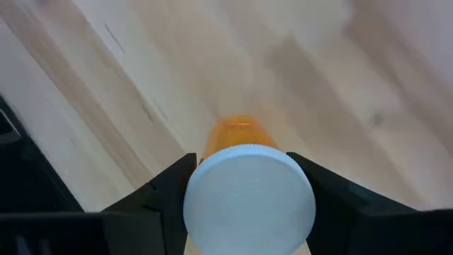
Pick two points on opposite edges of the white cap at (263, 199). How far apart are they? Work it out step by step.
Real span ≈ 4.2 cm
Endpoints: (185, 199), (314, 199)
Span in pixels = 314 − 185 = 129 px
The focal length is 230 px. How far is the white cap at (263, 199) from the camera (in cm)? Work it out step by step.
Depth = focal length × real span / span in pixels = 230 × 4.2 / 129 = 7.5 cm
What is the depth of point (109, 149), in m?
0.232
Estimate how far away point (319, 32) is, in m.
0.173
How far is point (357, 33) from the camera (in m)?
0.167
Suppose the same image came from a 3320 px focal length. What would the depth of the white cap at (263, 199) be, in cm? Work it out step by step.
Depth = focal length × real span / span in pixels = 3320 × 4.2 / 129 = 108.1 cm
